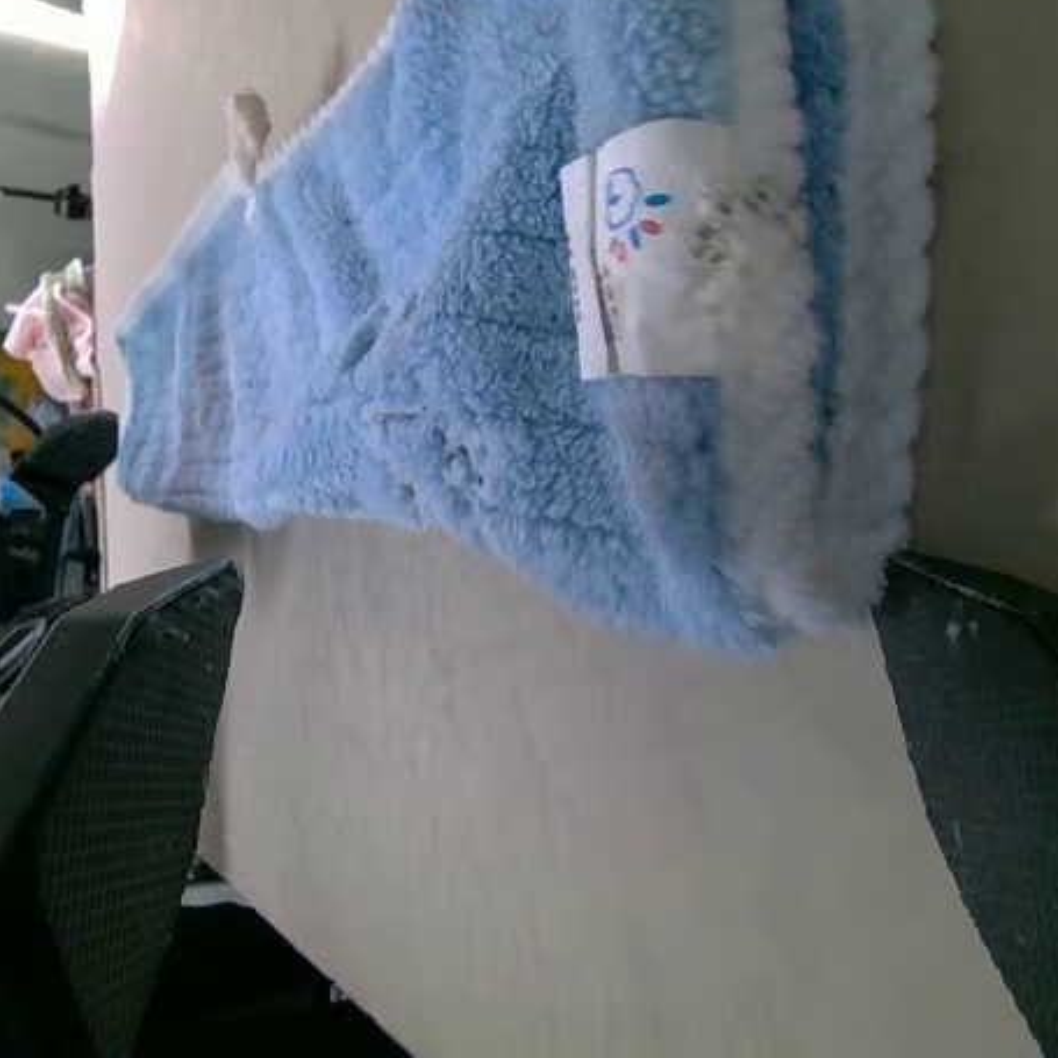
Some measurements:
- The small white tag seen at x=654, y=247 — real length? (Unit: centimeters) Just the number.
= 2.4
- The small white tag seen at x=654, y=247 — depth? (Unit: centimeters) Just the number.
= 8.6
